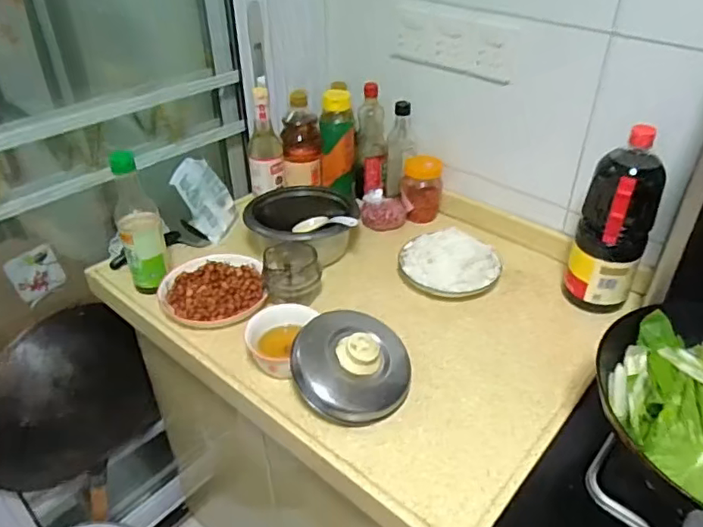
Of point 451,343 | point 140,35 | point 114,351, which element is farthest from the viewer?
point 140,35

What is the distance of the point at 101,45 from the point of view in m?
1.651

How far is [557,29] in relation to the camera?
2.859 feet

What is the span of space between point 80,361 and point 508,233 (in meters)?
0.832

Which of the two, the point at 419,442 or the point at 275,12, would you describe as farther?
the point at 275,12

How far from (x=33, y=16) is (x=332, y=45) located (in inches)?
21.82

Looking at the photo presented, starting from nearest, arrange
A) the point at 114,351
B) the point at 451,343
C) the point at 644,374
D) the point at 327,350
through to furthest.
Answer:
1. the point at 644,374
2. the point at 327,350
3. the point at 451,343
4. the point at 114,351

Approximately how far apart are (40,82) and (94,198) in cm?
26.0

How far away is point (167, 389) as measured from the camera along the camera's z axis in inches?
57.39

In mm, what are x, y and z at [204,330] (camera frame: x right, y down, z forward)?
(-223, 103, 879)

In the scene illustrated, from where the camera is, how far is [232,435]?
1.414m

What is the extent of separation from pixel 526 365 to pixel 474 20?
22.78 inches

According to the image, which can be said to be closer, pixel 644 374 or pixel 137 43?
pixel 644 374

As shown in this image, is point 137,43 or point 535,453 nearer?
point 535,453

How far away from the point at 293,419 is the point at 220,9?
751 mm

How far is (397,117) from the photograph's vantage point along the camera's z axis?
110.6cm

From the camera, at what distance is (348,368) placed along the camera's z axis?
0.753 m

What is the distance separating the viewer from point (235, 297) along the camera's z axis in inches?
36.30

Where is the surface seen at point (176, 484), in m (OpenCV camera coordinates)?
(-0.435, 0.552, 1.440)

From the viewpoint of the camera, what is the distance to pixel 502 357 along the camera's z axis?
2.758ft

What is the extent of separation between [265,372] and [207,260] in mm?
277

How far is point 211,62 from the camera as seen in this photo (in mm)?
1118

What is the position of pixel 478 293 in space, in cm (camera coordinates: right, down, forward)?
(21.6, 5.1, 95.3)
